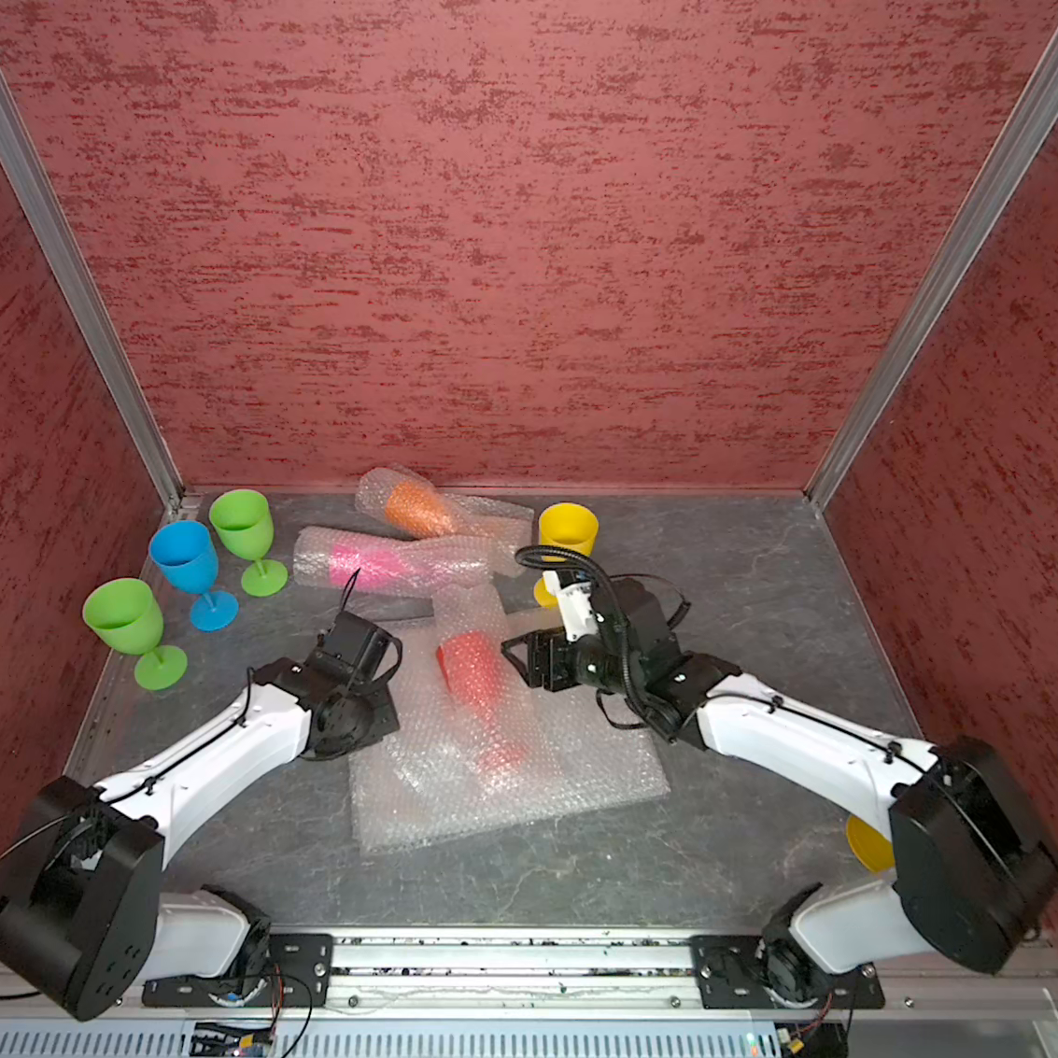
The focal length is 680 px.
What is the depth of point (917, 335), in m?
0.996
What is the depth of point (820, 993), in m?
0.693
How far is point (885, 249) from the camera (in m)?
0.918
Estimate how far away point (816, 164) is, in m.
0.834
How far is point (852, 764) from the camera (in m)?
0.493
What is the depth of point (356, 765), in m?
0.872
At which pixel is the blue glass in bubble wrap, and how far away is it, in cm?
(179, 548), 99.4 cm
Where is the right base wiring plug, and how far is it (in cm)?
(810, 1051), 72.2 cm
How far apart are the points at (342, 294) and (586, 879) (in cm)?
84.0
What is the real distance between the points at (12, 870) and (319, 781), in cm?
48.0
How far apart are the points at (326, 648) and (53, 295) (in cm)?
65.8
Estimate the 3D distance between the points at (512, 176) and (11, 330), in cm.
64.4
